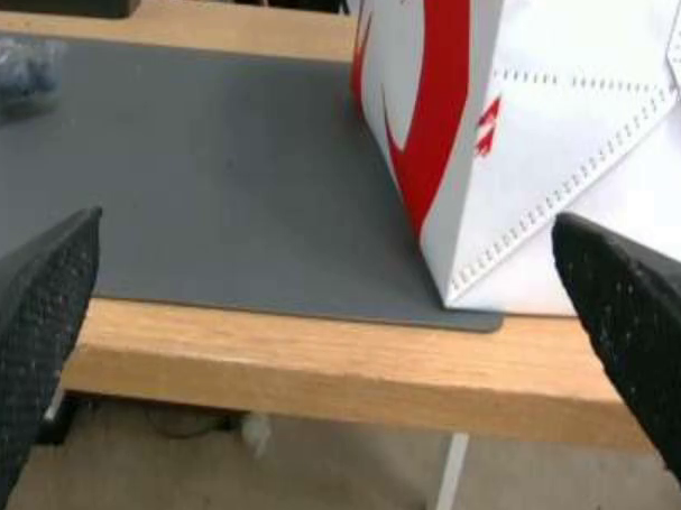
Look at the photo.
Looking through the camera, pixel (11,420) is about 8cm away.
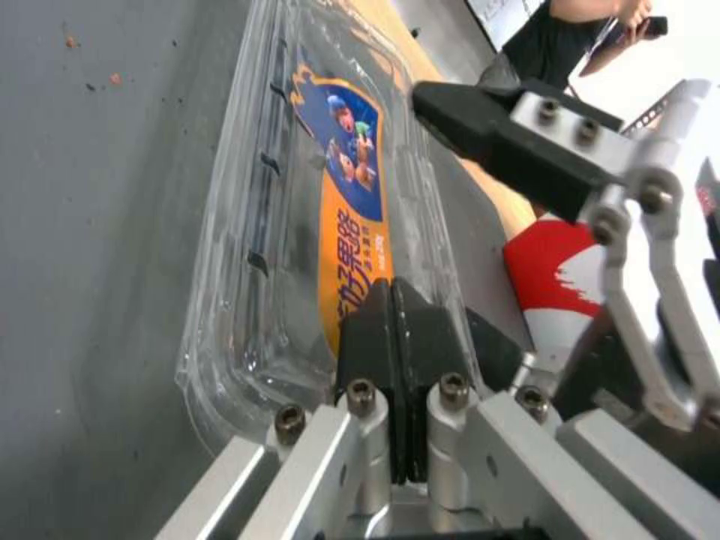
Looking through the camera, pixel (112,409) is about 9cm away.
